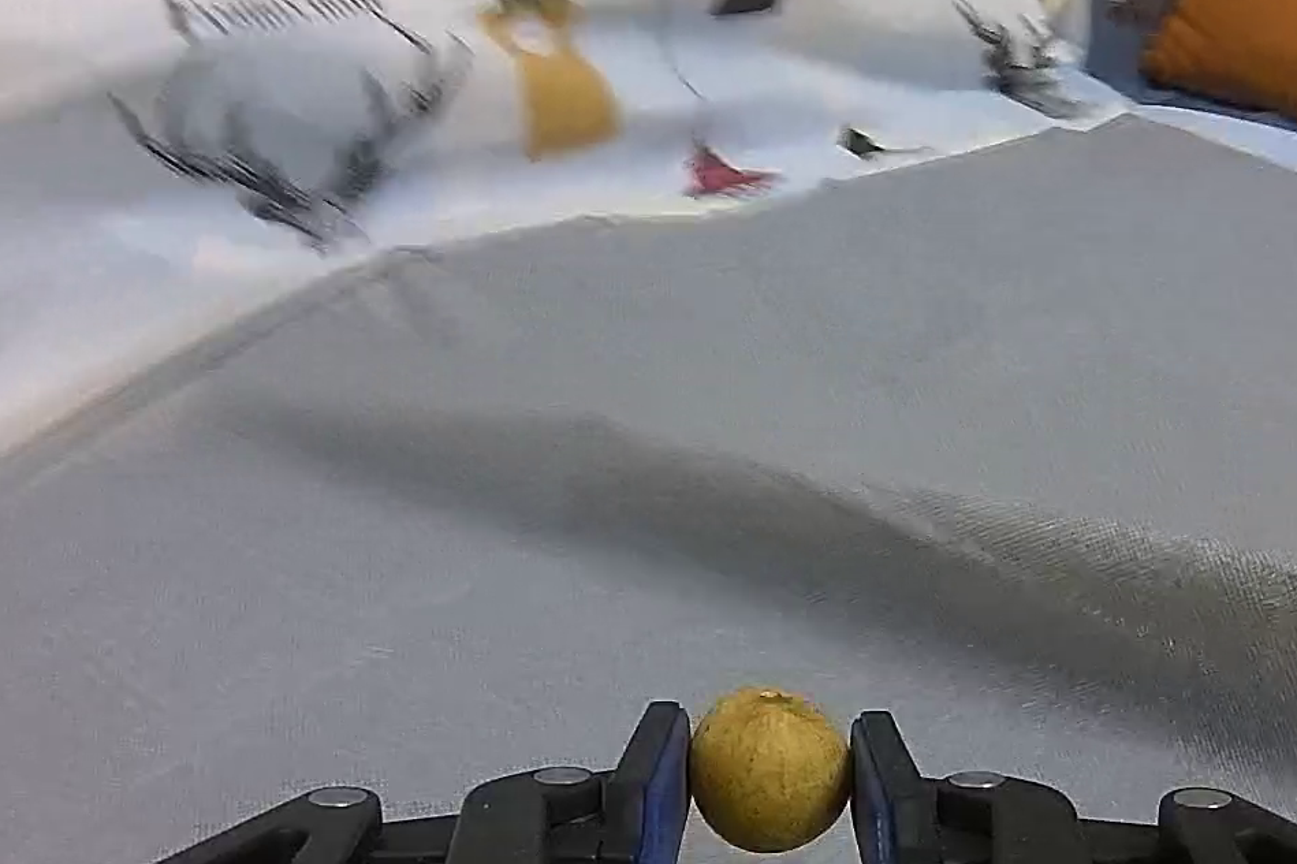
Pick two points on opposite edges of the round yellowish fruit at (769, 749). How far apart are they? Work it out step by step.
True span ≈ 2.1 cm
Edge pixels: (769, 686), (769, 852)
Span in pixels = 852 − 686 = 166 px
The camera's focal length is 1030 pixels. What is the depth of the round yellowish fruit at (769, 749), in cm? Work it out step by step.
Depth = focal length × true span ÷ span in pixels = 1030 × 2.1 ÷ 166 = 13.0 cm
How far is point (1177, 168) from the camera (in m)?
0.670
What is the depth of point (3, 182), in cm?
34.4
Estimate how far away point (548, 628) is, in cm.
24.7
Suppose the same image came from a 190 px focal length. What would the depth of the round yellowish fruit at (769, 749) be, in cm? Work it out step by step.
Depth = focal length × true span ÷ span in pixels = 190 × 2.1 ÷ 166 = 2.4 cm
